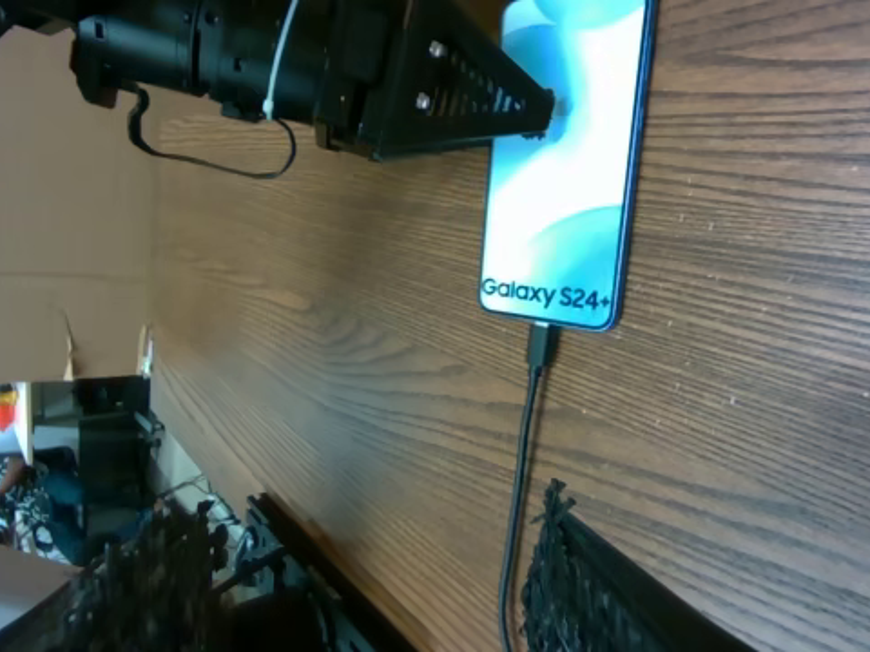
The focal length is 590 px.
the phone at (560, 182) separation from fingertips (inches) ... 9
